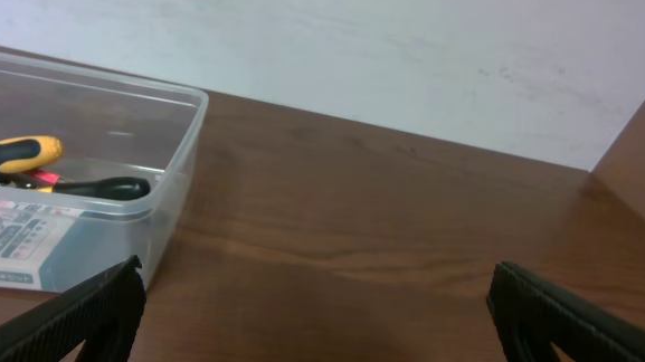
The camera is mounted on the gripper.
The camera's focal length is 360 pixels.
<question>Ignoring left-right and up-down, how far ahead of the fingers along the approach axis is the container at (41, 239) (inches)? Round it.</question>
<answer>6 inches</answer>
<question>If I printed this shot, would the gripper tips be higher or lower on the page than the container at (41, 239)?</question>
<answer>lower</answer>
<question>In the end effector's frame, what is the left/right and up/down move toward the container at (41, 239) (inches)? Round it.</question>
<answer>8 inches to the left and 4 inches down</answer>
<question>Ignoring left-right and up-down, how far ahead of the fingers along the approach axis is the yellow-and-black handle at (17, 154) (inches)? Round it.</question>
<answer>8 inches</answer>
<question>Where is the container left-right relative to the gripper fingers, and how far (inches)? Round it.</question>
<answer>8 inches to the left</answer>
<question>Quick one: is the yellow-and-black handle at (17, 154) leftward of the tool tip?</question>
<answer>yes</answer>
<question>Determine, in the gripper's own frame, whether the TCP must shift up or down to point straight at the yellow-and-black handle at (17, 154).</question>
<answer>down</answer>
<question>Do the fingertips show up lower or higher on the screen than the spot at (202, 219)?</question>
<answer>lower</answer>
